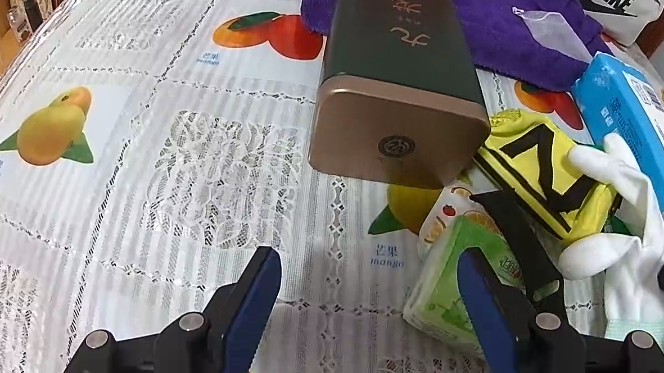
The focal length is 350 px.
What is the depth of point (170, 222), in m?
0.146
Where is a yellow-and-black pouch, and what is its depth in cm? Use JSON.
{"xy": [550, 168], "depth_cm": 19.2}
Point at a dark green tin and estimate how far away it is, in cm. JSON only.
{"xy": [401, 78], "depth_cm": 14.8}
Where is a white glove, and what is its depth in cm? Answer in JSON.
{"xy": [628, 241], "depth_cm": 13.6}
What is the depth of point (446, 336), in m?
0.135
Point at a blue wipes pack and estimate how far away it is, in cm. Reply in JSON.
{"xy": [637, 118], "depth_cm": 21.8}
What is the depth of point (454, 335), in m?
0.131
